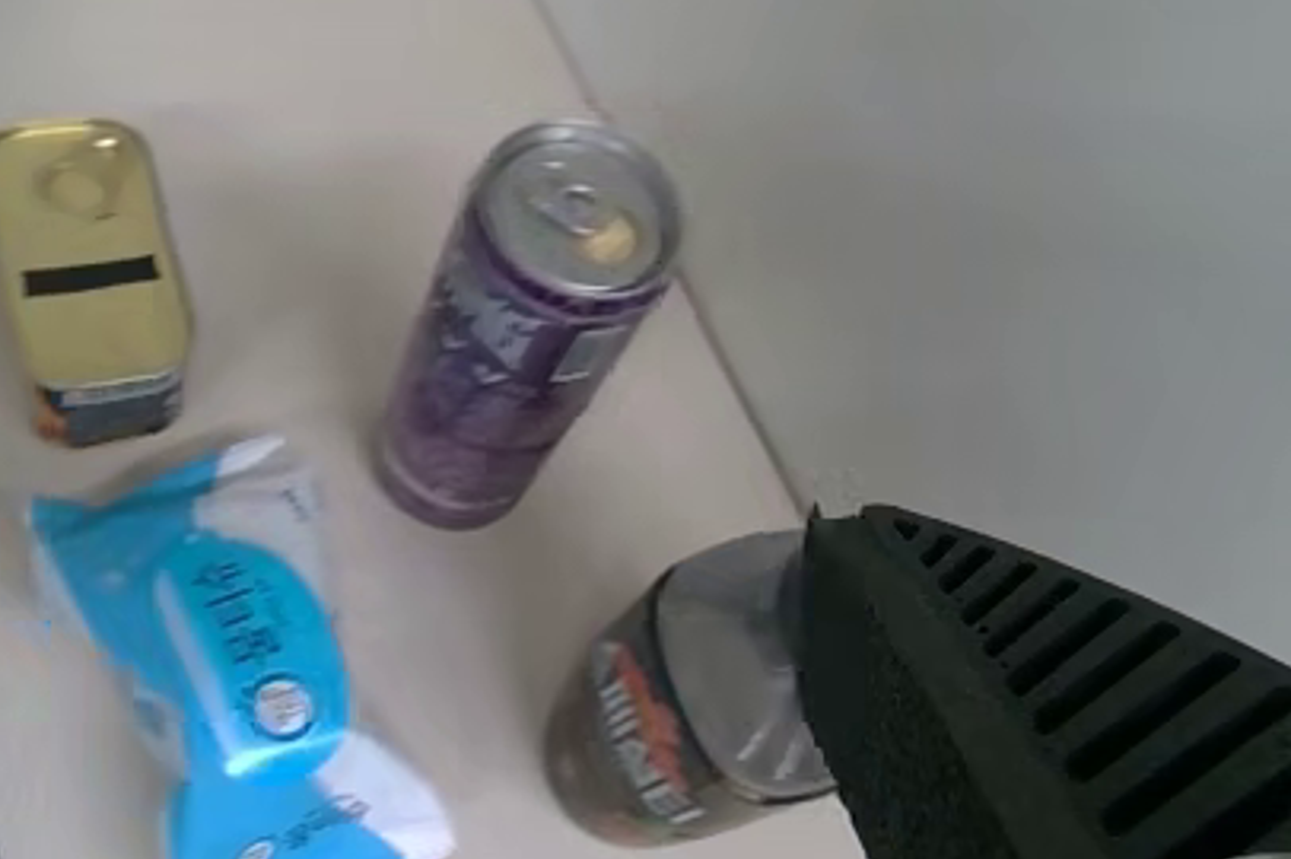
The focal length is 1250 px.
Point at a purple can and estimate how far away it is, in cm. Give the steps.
Pixel: (561, 252)
Opposite edges: (436, 270), (600, 380)
Apparent size = √((600 - 436)² + (380 - 270)²) = 197 px
Real size ≈ 5.3 cm
Depth = focal length · real size / apparent size = 1250 · 5.3 / 197 = 33.6 cm
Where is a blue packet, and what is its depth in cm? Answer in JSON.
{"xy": [192, 577], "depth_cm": 35.1}
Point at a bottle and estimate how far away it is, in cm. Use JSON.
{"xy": [682, 736], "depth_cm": 31.1}
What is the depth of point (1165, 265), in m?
0.32
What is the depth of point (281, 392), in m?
0.44
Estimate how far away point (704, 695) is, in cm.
30.7
